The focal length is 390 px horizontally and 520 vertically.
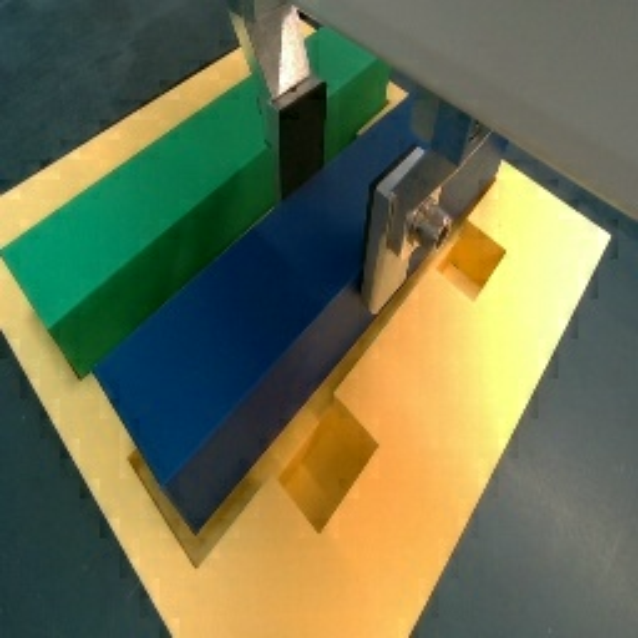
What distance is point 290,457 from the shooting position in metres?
0.150

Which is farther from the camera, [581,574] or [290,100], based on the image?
[581,574]

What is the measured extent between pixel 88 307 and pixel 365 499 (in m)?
0.110

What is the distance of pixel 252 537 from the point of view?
130 mm

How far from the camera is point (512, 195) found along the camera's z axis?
20.7 cm

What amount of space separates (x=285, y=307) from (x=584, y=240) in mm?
165

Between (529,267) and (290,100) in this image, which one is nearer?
(290,100)

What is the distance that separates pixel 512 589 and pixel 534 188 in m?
0.153

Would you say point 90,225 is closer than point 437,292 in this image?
Yes

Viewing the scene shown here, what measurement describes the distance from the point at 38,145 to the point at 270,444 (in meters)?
0.248

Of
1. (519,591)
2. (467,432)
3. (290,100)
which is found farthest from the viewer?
(519,591)

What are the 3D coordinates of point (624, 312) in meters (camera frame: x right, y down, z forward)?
(0.197, -0.004, 0.244)

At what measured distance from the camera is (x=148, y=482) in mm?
138

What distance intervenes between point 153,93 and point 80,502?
23.5cm

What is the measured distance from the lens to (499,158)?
19.7cm

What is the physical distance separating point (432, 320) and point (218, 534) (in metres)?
0.108

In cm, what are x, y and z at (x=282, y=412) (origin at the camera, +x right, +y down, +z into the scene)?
(-1.0, 2.3, 13.2)

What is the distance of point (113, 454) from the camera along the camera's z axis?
0.459ft

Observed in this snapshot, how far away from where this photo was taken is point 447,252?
19.9 centimetres

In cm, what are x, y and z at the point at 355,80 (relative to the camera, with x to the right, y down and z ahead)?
(2.3, -9.4, 20.3)

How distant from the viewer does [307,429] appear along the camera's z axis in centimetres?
15.6

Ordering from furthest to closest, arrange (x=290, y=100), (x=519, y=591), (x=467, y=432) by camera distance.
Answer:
1. (x=519, y=591)
2. (x=467, y=432)
3. (x=290, y=100)

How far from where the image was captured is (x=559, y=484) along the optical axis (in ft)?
0.640
